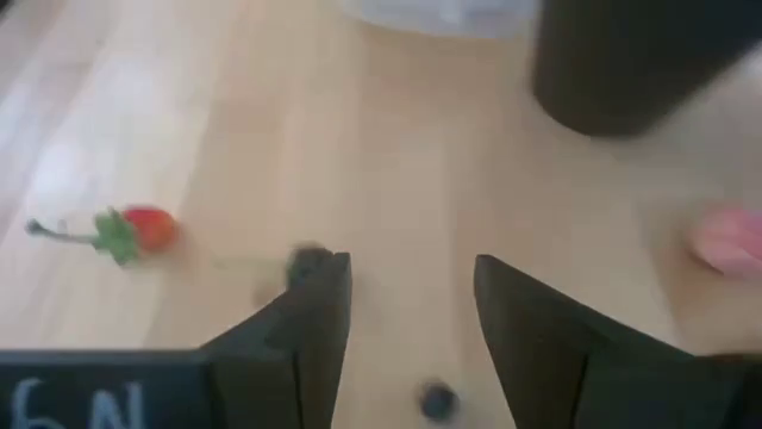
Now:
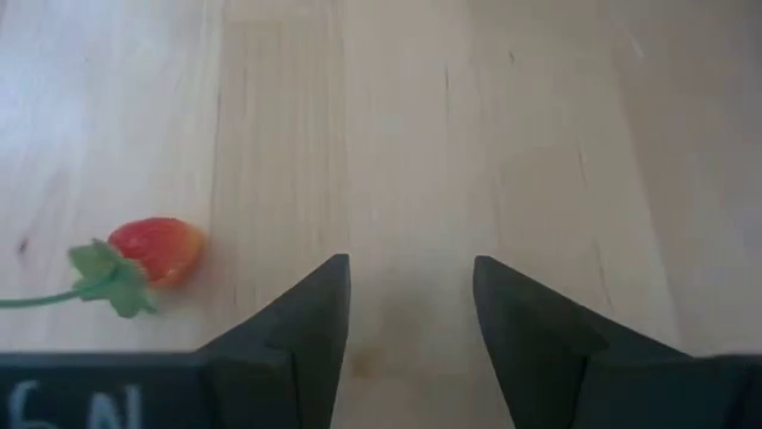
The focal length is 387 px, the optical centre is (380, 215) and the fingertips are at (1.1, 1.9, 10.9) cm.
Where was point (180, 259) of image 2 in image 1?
[160, 235]
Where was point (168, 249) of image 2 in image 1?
[154, 227]
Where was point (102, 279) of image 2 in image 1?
[110, 235]
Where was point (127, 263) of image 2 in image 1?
[129, 228]
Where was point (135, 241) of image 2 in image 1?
[135, 216]
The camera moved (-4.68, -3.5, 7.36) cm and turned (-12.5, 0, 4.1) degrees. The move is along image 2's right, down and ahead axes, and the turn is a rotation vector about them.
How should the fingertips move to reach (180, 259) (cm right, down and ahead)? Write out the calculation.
In image 1: (160, 235)
Lens distortion: small
With the camera's turn undone = (160, 235) rotated by (12.5, 0, -4.1) degrees = (157, 166)
Disparity in y = 166 − 259 = -93 px
Pixels from centre = 166 − 215 = -49 px
Depth = (focal length × move down − pixels from centre × move ahead) ÷ disparity = (387 × (-3.5) − (-49) × 7.36) ÷ (-93) = (-1354.5 − (-360.64)) ÷ (-93) = -993.86 ÷ (-93) = 10.7 cm
Right of the camera = (x − centre x) × depth ÷ focal length = (180 − 380) × 10.7 ÷ 387 = -5.5 cm
Down from the camera = (y − centre y) × depth ÷ focal length = (259 − 215) × 10.7 ÷ 387 = 1.2 cm
Offset = (right, down, depth) − fingertips = (-5.5, 1.2, 10.7) − (1.1, 1.9, 10.9) = (-6.6, -0.7, -0.2) cm
Between the fingers? no
